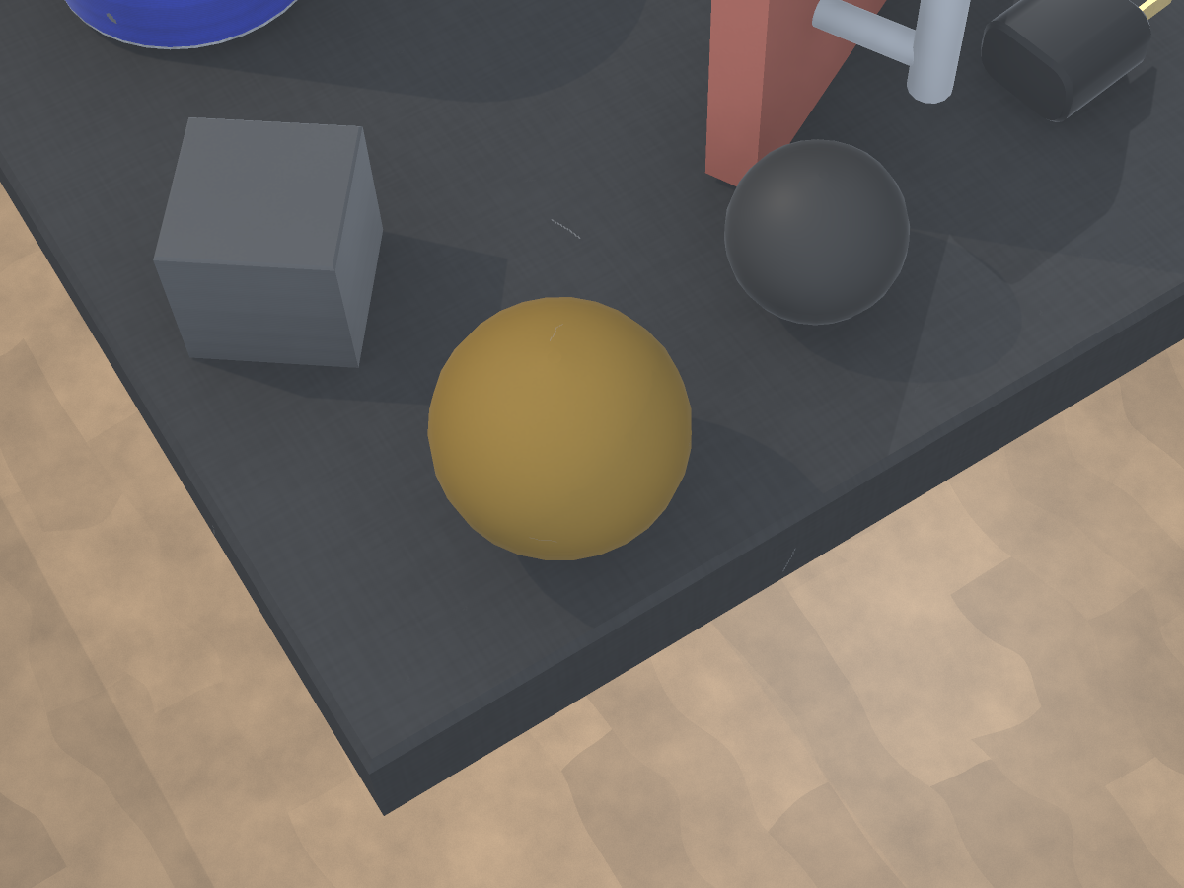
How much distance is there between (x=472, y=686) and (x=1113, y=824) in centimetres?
100.3

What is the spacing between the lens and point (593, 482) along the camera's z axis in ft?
1.29

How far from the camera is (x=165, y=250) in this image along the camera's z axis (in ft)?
1.42

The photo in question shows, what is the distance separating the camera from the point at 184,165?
44.3 centimetres

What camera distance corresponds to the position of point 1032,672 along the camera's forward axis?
1.38m

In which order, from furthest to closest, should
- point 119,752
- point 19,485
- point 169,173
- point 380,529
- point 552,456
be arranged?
point 19,485, point 119,752, point 169,173, point 380,529, point 552,456

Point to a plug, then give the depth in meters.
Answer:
[1066, 49], 0.480 meters

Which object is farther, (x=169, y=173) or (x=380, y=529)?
(x=169, y=173)

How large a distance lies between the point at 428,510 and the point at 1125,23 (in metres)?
0.21

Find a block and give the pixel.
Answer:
[271,242]

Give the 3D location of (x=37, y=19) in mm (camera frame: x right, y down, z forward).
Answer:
(-149, -114, 522)

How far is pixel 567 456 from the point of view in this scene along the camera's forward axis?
0.39 metres

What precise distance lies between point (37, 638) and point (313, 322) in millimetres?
1042

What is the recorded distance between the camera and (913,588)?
1.42 m

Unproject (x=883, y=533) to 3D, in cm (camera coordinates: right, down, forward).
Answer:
(21.6, 6.6, 144.3)

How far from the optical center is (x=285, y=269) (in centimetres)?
42.9

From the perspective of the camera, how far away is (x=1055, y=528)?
144.1 centimetres

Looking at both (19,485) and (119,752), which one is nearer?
(119,752)

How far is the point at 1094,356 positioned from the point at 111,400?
3.816 ft
